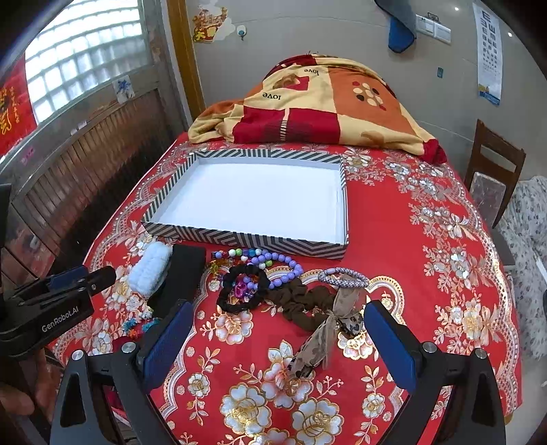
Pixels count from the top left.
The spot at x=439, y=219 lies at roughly 12 inches from the camera.
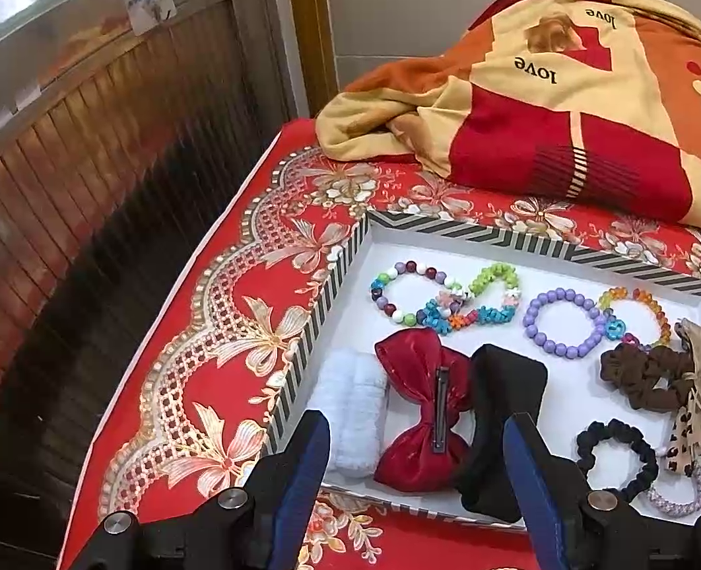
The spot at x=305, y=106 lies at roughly 29 inches from the camera.
